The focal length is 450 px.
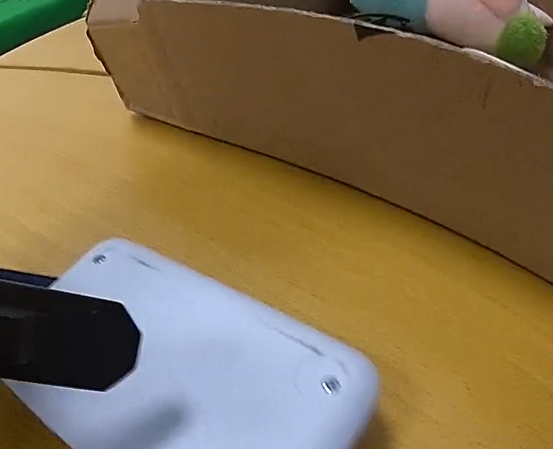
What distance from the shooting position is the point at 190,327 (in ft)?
0.379

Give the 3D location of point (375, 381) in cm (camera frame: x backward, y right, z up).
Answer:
(-10.8, 2.6, -3.8)

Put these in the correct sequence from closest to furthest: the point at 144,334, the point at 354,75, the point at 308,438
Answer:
the point at 308,438 → the point at 144,334 → the point at 354,75

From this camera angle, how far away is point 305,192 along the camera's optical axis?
0.206m

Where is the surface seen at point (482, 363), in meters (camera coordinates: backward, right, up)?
(-0.135, 0.070, -0.042)

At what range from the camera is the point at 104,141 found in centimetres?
25.9

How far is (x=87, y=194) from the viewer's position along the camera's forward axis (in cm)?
21.5

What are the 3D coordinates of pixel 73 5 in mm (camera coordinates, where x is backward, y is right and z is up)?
(-957, -465, 578)

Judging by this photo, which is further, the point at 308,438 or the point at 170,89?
the point at 170,89

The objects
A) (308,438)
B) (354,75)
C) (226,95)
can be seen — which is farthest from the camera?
(226,95)

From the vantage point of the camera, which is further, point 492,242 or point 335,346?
point 492,242

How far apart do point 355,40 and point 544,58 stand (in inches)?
14.05

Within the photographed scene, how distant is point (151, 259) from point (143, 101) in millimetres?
148

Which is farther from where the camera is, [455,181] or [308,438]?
[455,181]

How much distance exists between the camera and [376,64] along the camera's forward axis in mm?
148

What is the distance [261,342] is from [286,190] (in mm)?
106

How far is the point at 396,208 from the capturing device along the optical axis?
0.195m

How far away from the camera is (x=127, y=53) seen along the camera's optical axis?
0.224 meters

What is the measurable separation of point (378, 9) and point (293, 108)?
0.853 ft

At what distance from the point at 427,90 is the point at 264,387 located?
109 mm

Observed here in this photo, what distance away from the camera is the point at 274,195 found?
0.670 ft

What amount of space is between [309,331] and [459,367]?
5.8 cm

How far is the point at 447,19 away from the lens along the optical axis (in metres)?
0.338
